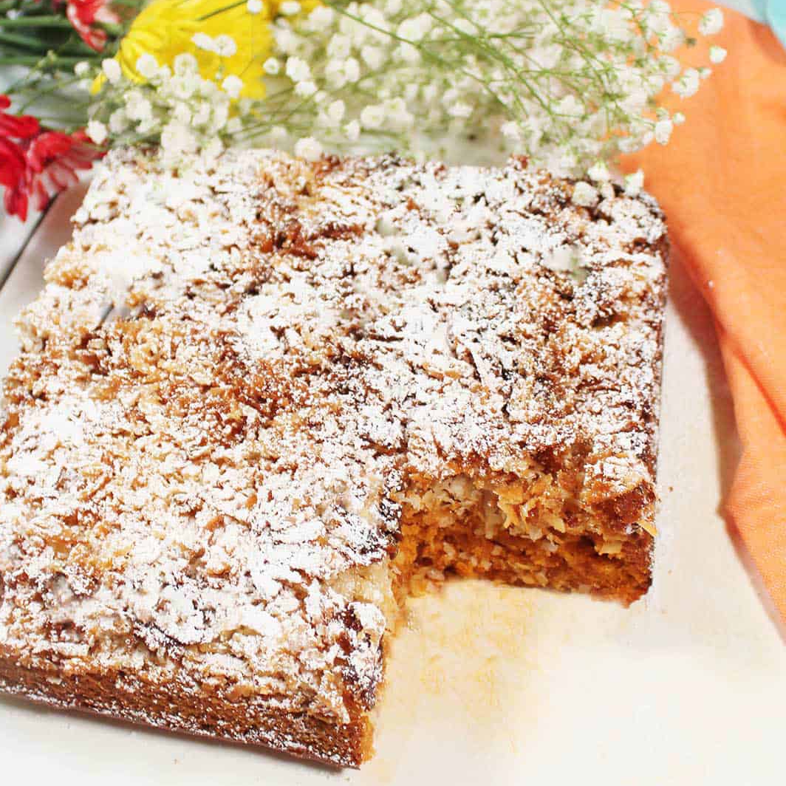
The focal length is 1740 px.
sensor-to-cake with crumb topping at (303,438) distance: 56.2 centimeters
camera range gap the white flower cluster at (452,61) over pixel (340,411): 9.3 centimeters
pixel (521,264) range from camera: 58.7 centimeters
